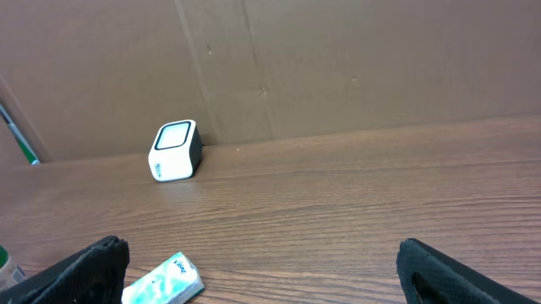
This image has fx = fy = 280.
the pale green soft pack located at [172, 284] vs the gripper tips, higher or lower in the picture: lower
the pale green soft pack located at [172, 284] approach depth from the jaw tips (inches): 5
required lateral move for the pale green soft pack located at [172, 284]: left
